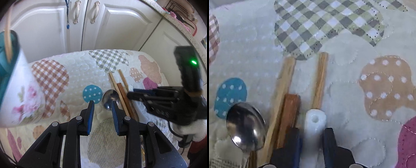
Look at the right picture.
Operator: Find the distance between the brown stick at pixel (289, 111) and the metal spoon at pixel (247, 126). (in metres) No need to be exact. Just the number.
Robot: 0.03
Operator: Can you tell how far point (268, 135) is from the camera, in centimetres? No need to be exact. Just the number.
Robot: 13
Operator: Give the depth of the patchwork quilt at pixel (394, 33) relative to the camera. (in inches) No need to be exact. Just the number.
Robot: 5
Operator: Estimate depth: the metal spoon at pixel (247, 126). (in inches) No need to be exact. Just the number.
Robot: 5
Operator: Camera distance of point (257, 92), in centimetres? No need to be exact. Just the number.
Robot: 15
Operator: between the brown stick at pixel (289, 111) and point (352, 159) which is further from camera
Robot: brown stick at pixel (289, 111)
